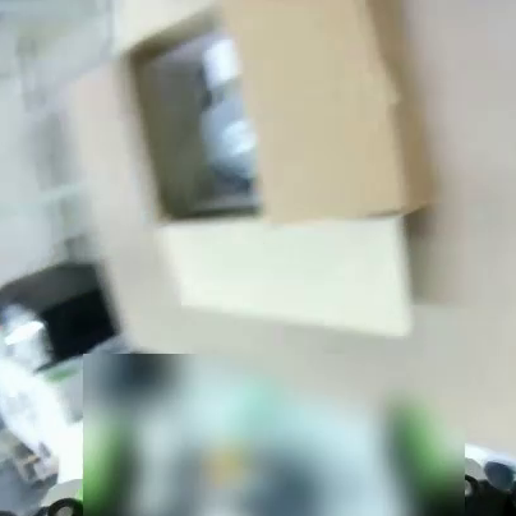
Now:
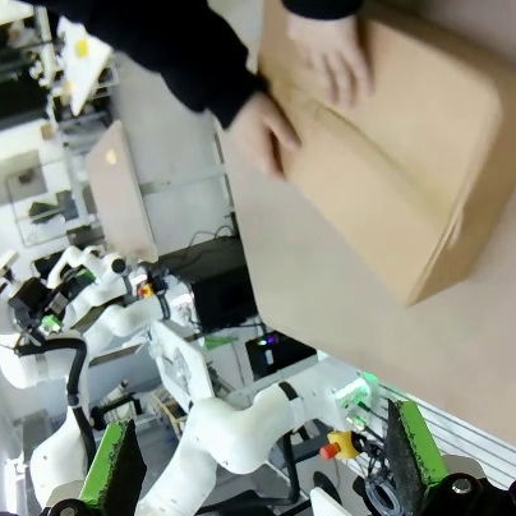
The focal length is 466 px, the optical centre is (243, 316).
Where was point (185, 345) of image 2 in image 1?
[33, 379]
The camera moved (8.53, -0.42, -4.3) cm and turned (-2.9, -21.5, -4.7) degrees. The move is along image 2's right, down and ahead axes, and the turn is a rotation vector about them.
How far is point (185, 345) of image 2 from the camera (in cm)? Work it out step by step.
Same point in image 1: (33, 379)
Lens distortion: too large to triangulate
Depth by eye ~ 205.5 cm
